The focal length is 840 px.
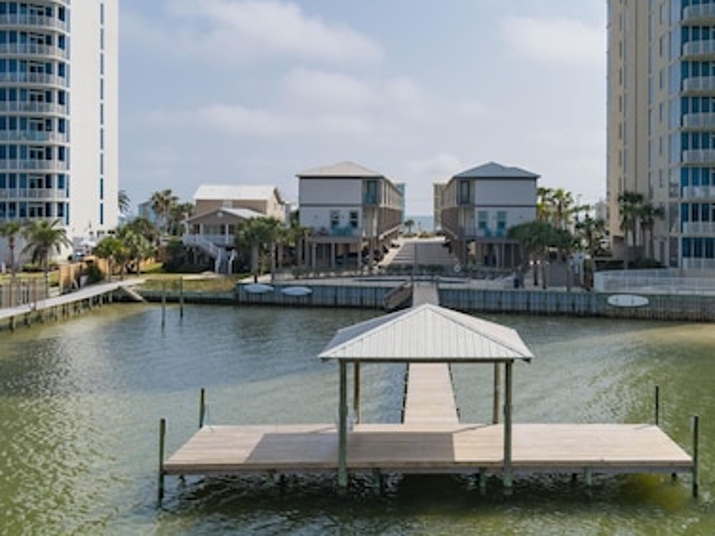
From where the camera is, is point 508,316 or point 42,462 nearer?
point 42,462

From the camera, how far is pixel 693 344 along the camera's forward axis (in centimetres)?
4427

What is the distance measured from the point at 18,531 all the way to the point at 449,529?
31.9ft

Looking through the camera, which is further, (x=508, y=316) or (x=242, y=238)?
(x=242, y=238)

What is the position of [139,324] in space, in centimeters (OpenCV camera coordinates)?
(-1393, 355, 5664)

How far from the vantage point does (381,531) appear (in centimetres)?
1945

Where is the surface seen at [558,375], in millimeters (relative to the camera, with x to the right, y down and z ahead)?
(8745, 4695, 36098)

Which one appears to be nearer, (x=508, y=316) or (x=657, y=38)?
(x=508, y=316)

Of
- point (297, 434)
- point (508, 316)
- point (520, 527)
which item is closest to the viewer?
point (520, 527)

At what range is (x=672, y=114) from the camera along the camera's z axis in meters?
65.7

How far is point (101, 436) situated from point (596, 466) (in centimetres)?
1573

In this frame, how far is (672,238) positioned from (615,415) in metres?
40.5

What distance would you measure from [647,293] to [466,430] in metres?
35.7

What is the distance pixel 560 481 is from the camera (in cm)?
2213

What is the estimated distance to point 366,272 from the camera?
74.7m

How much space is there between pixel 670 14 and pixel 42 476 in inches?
2409

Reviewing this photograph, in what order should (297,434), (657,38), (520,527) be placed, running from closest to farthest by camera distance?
(520,527), (297,434), (657,38)

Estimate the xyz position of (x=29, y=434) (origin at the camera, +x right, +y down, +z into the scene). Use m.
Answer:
(-10.33, 5.24, 28.51)

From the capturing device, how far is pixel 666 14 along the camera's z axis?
6828 cm

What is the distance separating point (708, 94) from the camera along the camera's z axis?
61.9 meters

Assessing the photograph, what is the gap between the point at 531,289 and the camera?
6102cm

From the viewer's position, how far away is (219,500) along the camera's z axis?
21.7 metres

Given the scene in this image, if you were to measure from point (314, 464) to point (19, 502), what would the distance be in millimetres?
7206
